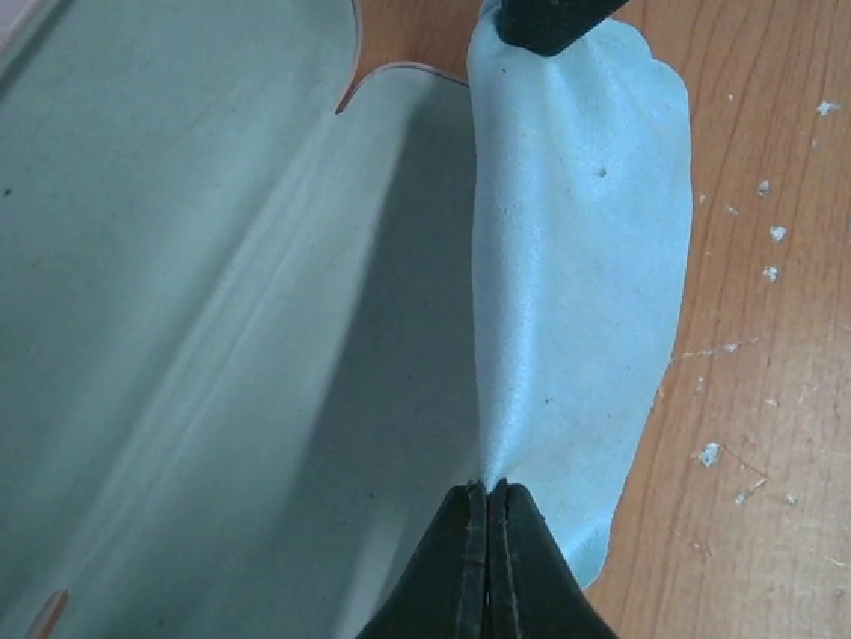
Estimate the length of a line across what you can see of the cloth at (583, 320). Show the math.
Physical size ≈ 12.6 cm
Opposite edges: (578, 41), (589, 583)
Size in pixels = √((589 − 578)² + (583 − 41)²) = 542 px
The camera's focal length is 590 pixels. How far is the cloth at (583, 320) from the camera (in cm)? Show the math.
Distance = focal length × physical size ÷ size in pixels = 590 × 12.6 ÷ 542 = 13.7 cm
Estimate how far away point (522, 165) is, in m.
0.120
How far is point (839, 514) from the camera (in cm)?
14.2
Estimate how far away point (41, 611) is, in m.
0.125
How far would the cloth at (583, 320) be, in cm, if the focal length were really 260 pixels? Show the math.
Distance = focal length × physical size ÷ size in pixels = 260 × 12.6 ÷ 542 = 6.0 cm
